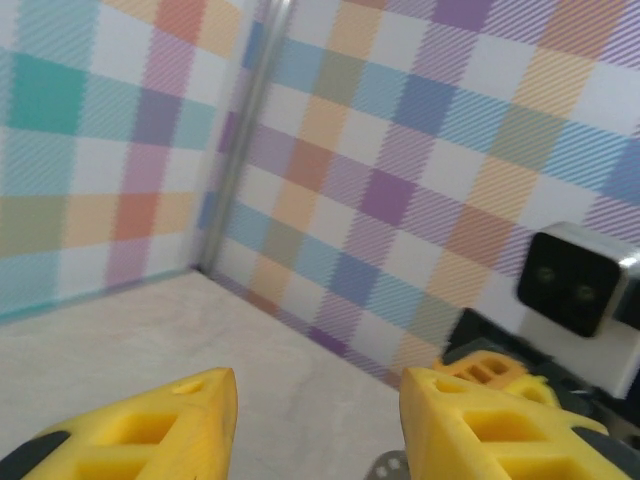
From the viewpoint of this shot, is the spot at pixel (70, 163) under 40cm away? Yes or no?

no

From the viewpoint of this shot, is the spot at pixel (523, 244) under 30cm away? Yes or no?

no

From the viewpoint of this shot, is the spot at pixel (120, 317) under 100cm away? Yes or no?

yes

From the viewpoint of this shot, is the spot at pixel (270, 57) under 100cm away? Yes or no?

yes

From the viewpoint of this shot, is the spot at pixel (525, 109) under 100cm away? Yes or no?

yes

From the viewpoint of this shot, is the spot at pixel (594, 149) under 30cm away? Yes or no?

no

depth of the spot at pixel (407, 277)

It's roughly 74.2cm from the lens.

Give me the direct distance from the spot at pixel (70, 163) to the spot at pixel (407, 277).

They're about 58.4cm apart.

